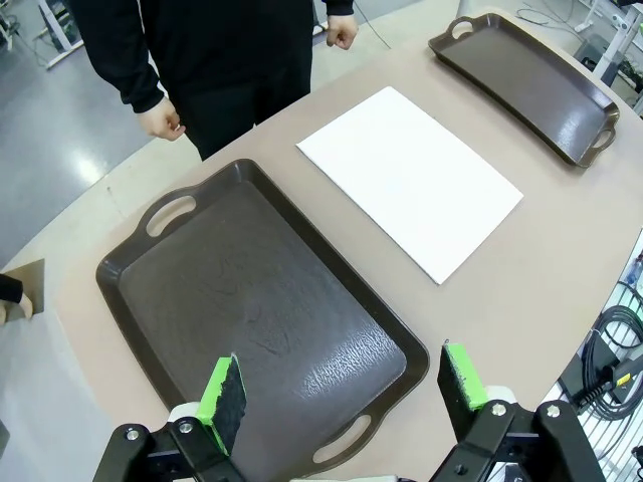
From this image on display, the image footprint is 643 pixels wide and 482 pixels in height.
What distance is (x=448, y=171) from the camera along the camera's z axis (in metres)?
0.528

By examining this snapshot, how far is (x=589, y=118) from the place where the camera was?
22.49 inches

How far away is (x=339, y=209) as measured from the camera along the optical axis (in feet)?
1.661

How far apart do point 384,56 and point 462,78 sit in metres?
0.158

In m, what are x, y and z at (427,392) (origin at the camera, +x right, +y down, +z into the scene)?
(0.134, 0.183, 0.406)

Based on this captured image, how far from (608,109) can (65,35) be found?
3576 mm

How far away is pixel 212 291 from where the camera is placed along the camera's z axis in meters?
0.461

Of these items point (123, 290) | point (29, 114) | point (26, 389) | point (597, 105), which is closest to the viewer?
point (123, 290)

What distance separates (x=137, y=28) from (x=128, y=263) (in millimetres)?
400

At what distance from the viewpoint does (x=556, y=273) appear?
1.506ft

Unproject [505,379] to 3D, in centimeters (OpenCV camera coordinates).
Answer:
(24.4, 17.8, 40.6)

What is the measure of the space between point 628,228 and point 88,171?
2.185 meters

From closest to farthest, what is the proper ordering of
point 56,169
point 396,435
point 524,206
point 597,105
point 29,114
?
1. point 396,435
2. point 524,206
3. point 597,105
4. point 56,169
5. point 29,114

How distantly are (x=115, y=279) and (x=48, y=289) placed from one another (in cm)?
138.1

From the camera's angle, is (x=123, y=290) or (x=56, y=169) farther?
(x=56, y=169)

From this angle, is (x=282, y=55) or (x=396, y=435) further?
(x=282, y=55)

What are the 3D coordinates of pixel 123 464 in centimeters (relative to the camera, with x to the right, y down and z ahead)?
(-5.0, 5.7, 7.1)

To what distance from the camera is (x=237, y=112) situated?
0.760 metres

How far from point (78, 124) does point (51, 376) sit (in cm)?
148.9

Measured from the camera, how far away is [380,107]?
22.83 inches

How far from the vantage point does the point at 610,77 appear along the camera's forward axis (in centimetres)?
144.7

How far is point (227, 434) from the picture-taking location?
105 mm

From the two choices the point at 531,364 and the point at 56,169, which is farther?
the point at 56,169
